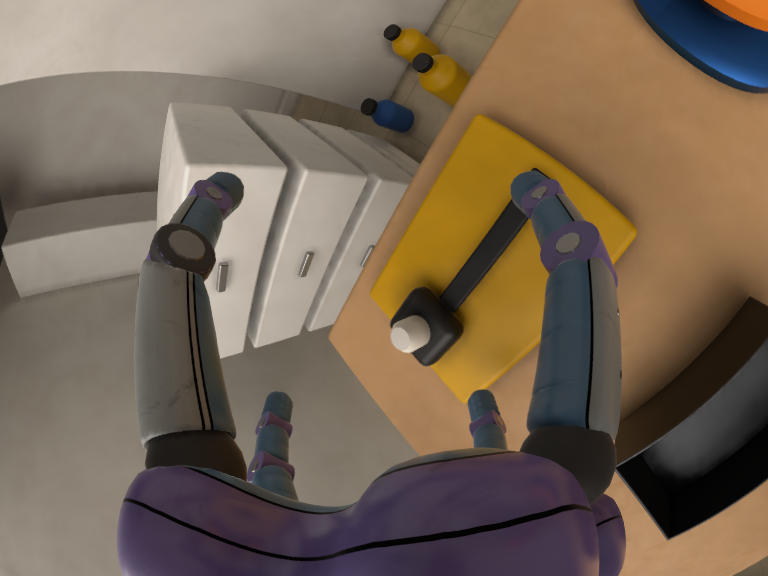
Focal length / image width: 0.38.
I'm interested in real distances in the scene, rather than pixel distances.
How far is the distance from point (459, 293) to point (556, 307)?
17.7 cm

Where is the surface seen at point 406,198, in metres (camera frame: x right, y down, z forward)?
(0.023, -0.093, 0.295)

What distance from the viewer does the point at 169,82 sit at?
1115 mm

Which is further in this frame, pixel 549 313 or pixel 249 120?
pixel 249 120

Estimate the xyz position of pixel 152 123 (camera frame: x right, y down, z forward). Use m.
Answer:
(-1.451, -1.031, 1.224)

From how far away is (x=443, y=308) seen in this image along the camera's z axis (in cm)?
24.6

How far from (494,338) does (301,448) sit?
4.054 ft

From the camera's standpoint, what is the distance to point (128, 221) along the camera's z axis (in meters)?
1.105

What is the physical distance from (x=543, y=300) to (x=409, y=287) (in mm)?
128

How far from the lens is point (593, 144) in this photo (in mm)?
166

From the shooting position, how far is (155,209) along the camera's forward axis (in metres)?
1.266

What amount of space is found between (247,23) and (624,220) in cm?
114.0

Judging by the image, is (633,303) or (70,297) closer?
(633,303)

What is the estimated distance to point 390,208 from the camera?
885 millimetres

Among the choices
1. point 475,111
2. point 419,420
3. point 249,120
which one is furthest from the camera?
point 249,120

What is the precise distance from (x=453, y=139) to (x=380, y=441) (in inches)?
56.89

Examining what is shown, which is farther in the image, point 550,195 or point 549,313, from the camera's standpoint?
point 550,195

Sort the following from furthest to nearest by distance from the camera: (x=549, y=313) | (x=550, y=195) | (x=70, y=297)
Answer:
(x=70, y=297) > (x=550, y=195) > (x=549, y=313)

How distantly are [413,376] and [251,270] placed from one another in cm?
53.6

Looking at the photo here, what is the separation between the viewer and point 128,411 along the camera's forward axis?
83.6 cm

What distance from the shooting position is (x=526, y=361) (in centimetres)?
23.6

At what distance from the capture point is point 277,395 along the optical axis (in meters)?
0.198

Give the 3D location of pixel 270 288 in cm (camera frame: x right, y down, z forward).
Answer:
(-32.2, 0.1, 79.0)
